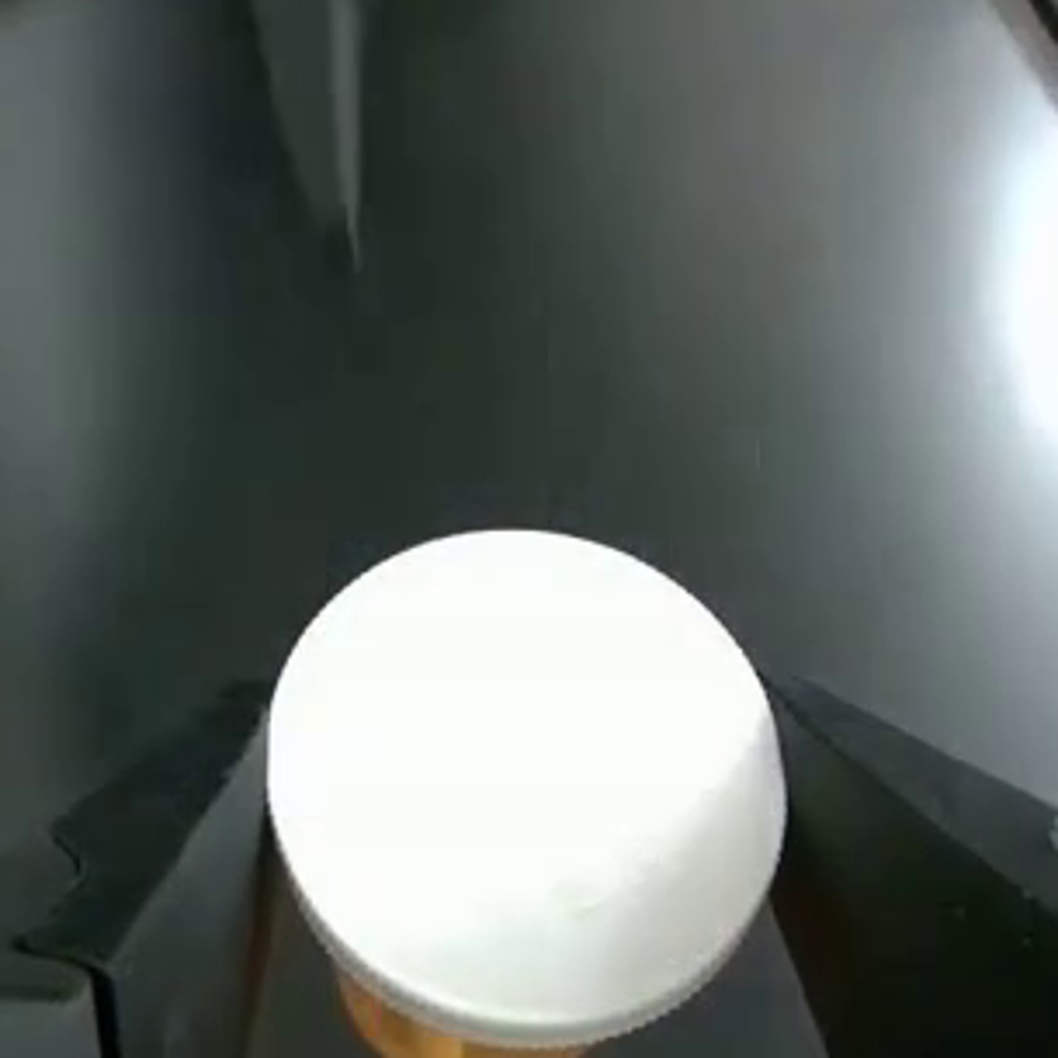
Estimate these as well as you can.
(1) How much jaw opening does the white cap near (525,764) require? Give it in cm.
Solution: 4.2
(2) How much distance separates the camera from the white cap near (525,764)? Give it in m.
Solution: 0.092
